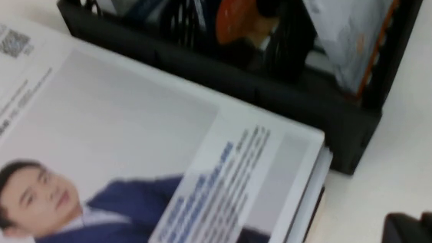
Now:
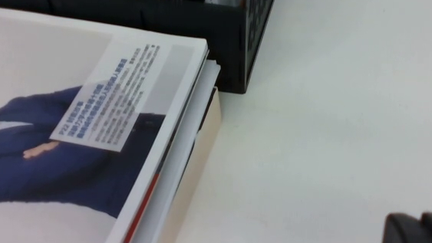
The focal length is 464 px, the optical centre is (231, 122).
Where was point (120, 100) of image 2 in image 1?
[223, 204]
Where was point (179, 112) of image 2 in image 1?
[285, 232]
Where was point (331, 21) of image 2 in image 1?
out of view
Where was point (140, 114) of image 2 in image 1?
[243, 228]
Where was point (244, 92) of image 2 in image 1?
[351, 174]
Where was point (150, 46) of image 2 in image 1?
[260, 129]
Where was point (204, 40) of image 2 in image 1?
[322, 133]
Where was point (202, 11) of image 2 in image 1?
[328, 109]
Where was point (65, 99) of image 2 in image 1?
[166, 190]
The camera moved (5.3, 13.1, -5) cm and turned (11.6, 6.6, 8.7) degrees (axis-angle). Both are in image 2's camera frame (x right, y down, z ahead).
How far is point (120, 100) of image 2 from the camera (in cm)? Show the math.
In image 1: (223, 204)
Lens distortion: small
Corrected for the turn = (223, 204) rotated by (-11.6, -6.6, -8.7) degrees = (188, 311)
Parallax in y = 311 - 100 = 211 px
Pixels from centre = 311 - 122 = 189 px
Depth = (focal length · move down - pixels from centre · move ahead) / parallax = (464 · 13.1 - 189 · (-5)) / 211 = (6078.4 - (-945)) / 211 = 7023.4 / 211 = 33.3 cm
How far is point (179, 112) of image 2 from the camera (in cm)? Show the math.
In image 1: (285, 232)
Lens distortion: small
Corrected for the turn = (285, 232) rotated by (-11.6, -6.6, -8.7) degrees = (258, 330)
Parallax in y = 330 - 112 = 218 px
Pixels from centre = 330 - 122 = 208 px
Depth = (focal length · move down - pixels from centre · move ahead) / parallax = (464 · 13.1 - 208 · (-5)) / 218 = (6078.4 - (-1040)) / 218 = 7118.4 / 218 = 32.7 cm
